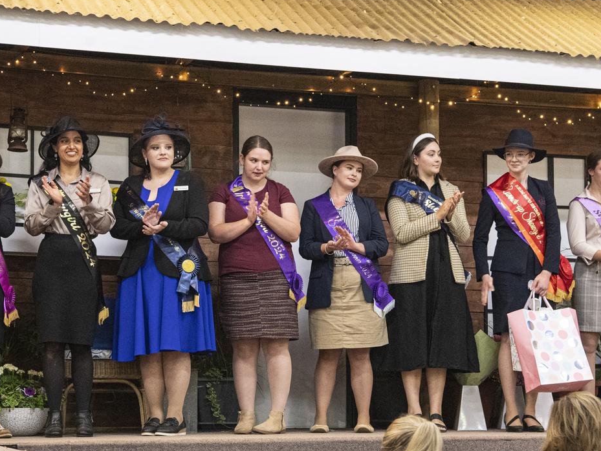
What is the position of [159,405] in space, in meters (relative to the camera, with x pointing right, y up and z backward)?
(-0.74, -0.95, -5.87)

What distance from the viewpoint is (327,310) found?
6.14 metres

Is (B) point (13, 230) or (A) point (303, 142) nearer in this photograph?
(B) point (13, 230)

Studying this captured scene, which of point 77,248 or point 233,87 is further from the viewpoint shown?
point 233,87

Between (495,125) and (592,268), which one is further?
(495,125)

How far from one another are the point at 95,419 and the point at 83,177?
1.72m

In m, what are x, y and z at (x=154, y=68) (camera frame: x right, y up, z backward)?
(-0.91, 0.98, -6.96)

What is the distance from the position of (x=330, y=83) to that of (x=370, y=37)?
996mm

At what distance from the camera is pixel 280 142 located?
755cm

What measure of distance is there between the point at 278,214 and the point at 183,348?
95 centimetres

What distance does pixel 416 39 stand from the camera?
21.0ft

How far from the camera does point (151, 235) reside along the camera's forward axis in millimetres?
5866

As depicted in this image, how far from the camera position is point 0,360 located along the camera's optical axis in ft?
21.0

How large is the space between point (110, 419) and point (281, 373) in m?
1.43

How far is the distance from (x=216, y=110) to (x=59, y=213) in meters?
1.88

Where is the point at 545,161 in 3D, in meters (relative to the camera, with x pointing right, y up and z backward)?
(1.79, 0.47, -8.07)

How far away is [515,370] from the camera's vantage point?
6152 mm

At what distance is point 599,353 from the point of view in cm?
741

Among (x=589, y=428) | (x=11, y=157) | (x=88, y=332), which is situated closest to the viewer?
(x=589, y=428)

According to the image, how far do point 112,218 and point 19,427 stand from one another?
1285 millimetres

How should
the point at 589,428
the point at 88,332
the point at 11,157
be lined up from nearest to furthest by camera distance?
the point at 589,428
the point at 88,332
the point at 11,157

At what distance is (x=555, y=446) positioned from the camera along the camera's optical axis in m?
3.39

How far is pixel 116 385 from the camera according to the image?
6887 mm
